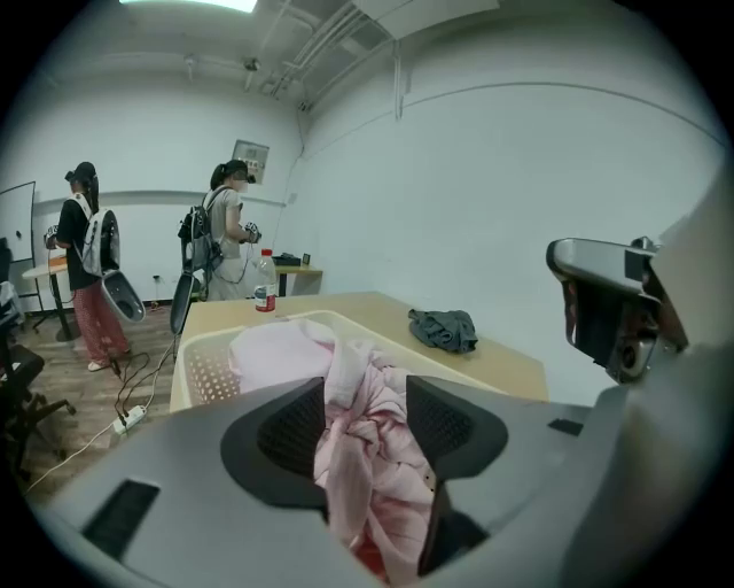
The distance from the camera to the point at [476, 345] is 62.7 centimetres.
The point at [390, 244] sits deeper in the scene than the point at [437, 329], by 59.9 centimetres.
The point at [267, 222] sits 227.5 centimetres from the camera.
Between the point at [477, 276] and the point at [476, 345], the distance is 34.1 centimetres.
